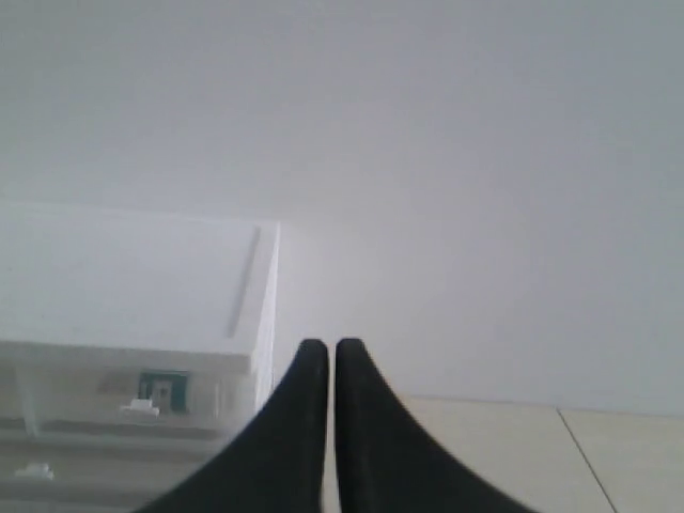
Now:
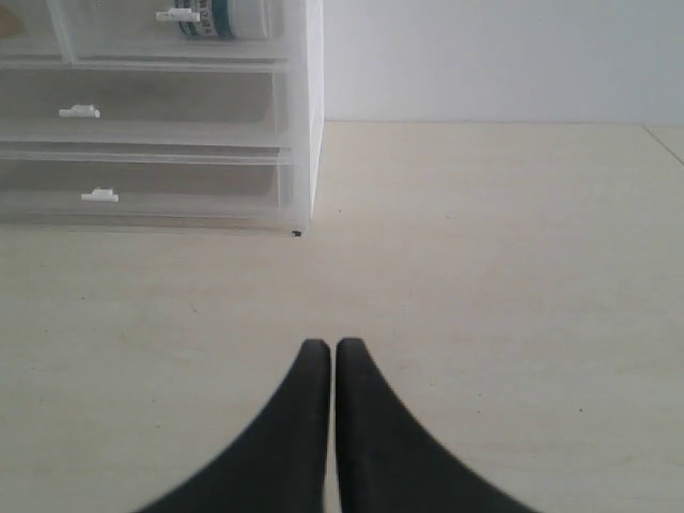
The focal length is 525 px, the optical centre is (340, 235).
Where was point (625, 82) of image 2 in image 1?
[545, 378]
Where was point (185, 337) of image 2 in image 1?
out of view
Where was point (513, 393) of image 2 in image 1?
out of view
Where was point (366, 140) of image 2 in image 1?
hidden
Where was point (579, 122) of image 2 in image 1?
[508, 405]
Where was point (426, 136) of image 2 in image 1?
hidden
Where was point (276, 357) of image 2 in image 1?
out of view
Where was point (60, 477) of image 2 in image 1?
out of view
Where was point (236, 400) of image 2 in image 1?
out of view
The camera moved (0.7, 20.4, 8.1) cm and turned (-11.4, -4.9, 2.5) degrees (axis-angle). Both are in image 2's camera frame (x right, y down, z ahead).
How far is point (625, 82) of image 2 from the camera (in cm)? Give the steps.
Match in image 1: (545, 378)
Lens distortion: small
Without the rotation = (545, 378) rotated by (11.4, 4.9, -2.5) degrees = (595, 263)
Parallax in y = 263 - 82 = 181 px
Pixels from centre = 263 - 235 = 28 px
Depth = (focal length * move down - pixels from centre * move ahead) / parallax = (525 * 20.4 - 28 * 8.1) / 181 = (10710 - 226.8) / 181 = 10483.2 / 181 = 57.9 cm
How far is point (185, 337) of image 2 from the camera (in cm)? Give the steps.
Match in image 1: out of view, so can't triangulate
Estimated depth: about 35.2 cm
